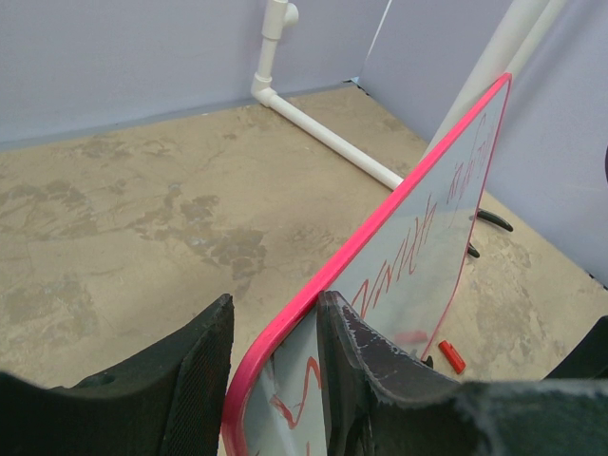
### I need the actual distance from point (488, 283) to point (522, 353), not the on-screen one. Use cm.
around 11.5 cm

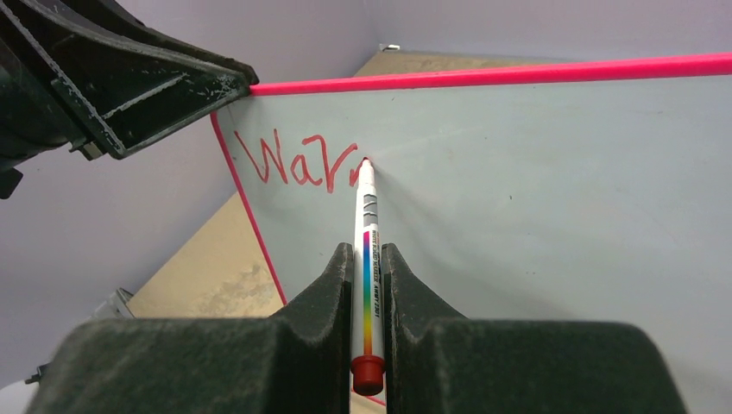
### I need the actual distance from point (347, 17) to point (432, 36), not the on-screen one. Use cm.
around 18.4 cm

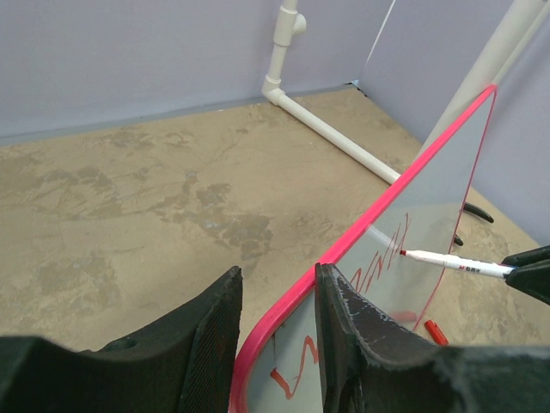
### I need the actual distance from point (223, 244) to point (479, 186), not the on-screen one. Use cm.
around 63.8 cm

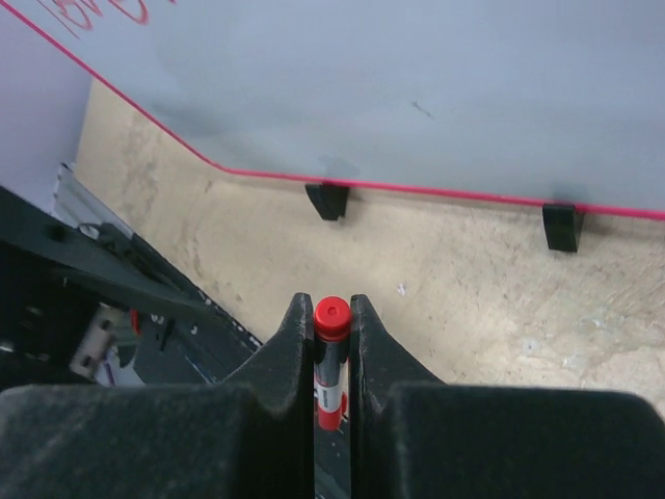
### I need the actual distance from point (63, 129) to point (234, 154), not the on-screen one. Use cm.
around 46.1 cm

